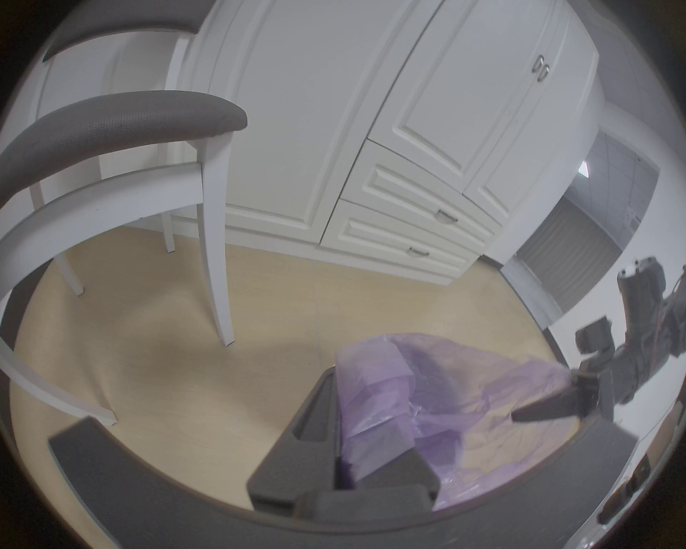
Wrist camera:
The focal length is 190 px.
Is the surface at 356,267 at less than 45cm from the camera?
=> no
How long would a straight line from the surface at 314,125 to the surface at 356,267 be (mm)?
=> Around 528mm.
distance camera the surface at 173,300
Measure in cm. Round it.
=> Close to 37cm.
